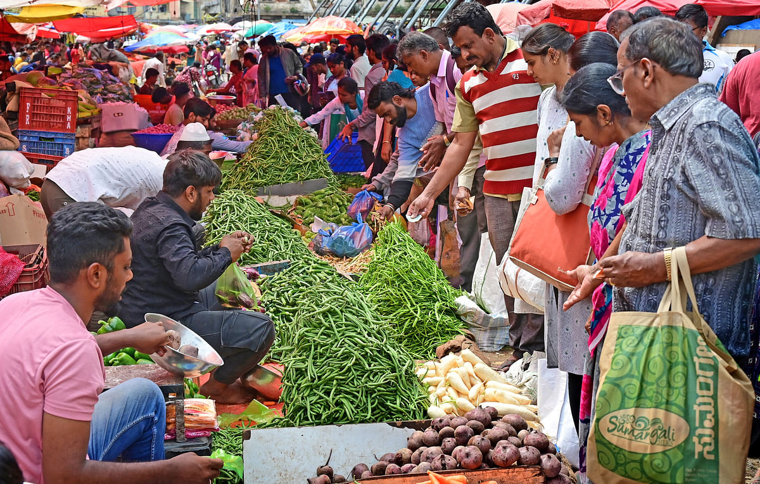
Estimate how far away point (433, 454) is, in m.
3.020
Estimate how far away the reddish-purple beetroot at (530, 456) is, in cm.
293.9
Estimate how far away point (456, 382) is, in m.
4.336
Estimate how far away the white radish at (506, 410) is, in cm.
403.1
